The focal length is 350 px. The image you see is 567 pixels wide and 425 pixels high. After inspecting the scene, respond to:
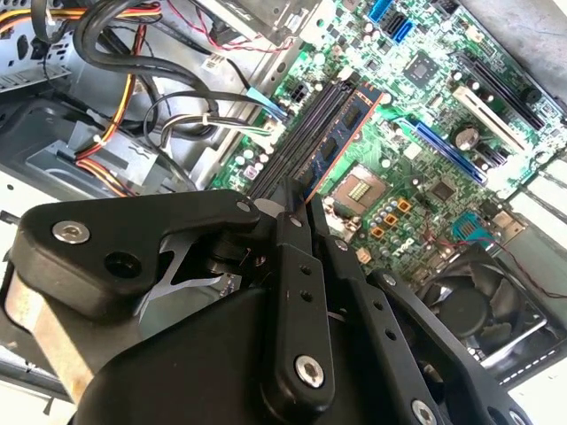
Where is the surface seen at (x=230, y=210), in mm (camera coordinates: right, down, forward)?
(-16, 0, 106)

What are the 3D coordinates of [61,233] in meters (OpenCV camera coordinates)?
(-0.042, 0.004, 0.067)

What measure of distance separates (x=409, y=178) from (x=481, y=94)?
9.0 centimetres

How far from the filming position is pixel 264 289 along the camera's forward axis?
8.8 centimetres

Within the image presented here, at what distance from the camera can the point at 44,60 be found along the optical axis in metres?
0.248

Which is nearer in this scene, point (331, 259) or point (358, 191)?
point (331, 259)

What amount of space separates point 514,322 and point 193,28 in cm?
32.4

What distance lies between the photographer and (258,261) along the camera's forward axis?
0.109 m

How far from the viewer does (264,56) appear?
287mm

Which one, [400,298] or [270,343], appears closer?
[270,343]

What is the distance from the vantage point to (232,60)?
28.5cm

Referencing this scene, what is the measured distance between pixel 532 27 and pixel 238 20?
0.644 feet

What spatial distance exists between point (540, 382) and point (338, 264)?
0.228 meters

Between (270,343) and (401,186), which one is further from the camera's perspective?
(401,186)

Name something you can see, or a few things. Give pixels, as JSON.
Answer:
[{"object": "ram", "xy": [347, 133]}]

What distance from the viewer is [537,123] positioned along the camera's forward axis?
0.298 m

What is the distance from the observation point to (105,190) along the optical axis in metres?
0.309

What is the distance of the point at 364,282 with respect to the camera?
9.9 centimetres
